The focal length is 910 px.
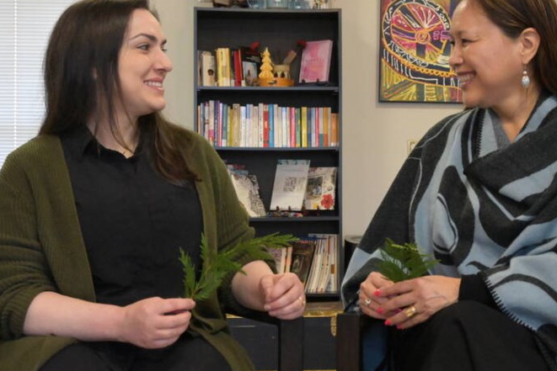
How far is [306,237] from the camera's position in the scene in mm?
5014

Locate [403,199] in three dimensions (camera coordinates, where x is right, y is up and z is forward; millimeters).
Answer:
(298, -34, 2166)

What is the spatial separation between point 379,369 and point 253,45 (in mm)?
3121

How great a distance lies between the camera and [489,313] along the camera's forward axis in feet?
5.84

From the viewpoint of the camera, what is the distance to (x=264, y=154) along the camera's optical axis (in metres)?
5.06

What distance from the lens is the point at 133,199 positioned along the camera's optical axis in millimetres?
1906

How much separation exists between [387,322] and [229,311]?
386 mm

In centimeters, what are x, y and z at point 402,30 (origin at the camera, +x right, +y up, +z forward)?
(70, 88, 511)

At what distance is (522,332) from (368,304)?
321 mm

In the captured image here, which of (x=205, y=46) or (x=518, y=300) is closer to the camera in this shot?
(x=518, y=300)

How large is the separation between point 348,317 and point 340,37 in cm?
311

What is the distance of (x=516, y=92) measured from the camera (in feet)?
6.96

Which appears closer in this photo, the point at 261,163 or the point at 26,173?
the point at 26,173

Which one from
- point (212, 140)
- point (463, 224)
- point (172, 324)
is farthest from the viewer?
point (212, 140)

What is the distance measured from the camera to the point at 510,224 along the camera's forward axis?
6.39ft

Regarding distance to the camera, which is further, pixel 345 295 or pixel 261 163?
pixel 261 163

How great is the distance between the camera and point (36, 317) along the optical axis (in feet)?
5.77

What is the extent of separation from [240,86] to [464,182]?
283cm

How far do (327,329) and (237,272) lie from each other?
98.1 inches

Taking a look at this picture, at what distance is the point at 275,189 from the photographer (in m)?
4.96

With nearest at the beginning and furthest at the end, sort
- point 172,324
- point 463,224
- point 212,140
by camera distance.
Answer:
point 172,324 < point 463,224 < point 212,140

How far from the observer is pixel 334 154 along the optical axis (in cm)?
504

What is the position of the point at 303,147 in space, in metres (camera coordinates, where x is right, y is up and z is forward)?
(0.13, 0.20, 4.82)
